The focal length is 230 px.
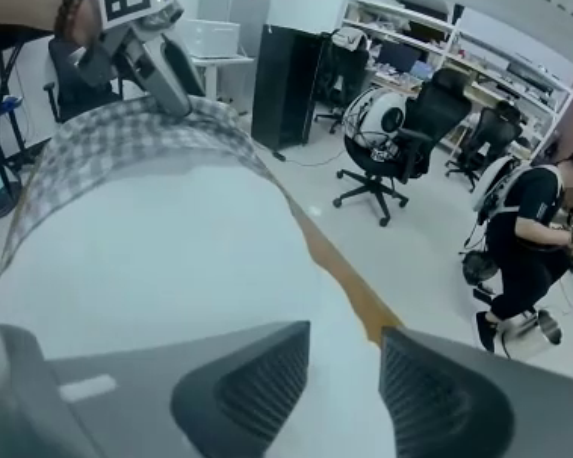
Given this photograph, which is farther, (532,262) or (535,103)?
(535,103)

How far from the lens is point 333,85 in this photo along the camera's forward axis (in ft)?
7.138

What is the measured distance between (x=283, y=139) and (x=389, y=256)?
132.4 cm

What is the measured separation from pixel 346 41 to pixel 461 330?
2.472 meters

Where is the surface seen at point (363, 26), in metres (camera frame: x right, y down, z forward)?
(0.950, -3.038, 2.636)

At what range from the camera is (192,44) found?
128.9 cm

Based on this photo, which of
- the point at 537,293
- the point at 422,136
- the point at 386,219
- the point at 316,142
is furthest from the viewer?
the point at 316,142

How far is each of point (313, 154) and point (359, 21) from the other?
2.751 m

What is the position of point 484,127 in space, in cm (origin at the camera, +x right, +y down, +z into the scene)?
(199.2, -106.3, 170.6)

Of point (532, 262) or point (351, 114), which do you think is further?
point (351, 114)

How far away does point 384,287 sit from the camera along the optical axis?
117.3 cm

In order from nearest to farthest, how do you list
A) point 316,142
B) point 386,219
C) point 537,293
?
point 537,293, point 386,219, point 316,142

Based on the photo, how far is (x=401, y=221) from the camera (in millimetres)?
1562

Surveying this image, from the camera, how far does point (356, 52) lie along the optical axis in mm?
1803

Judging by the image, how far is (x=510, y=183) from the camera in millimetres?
823

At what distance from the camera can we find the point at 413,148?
1.109m

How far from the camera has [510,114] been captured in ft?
4.766

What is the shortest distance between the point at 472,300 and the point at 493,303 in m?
0.247

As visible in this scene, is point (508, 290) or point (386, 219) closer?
point (508, 290)

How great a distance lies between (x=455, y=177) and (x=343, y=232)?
185.2 centimetres

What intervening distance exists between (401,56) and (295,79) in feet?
6.051

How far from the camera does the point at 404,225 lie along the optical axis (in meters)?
1.528

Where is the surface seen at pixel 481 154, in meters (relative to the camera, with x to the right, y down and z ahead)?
(2.036, -0.793, 1.840)
